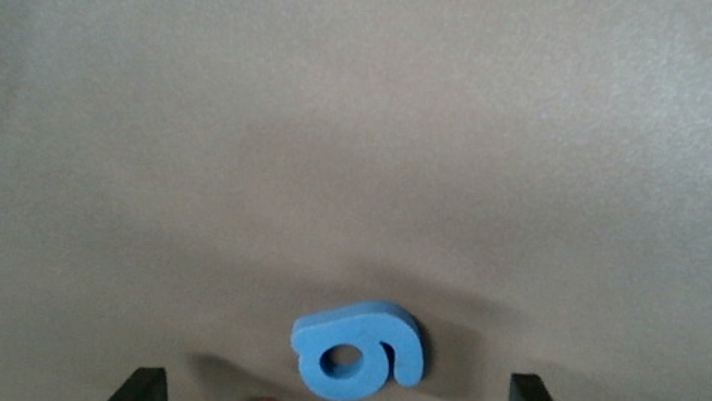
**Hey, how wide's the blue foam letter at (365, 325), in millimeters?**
Something like 32 millimeters.

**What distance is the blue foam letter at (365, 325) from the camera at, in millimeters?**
149 millimeters, roughly.

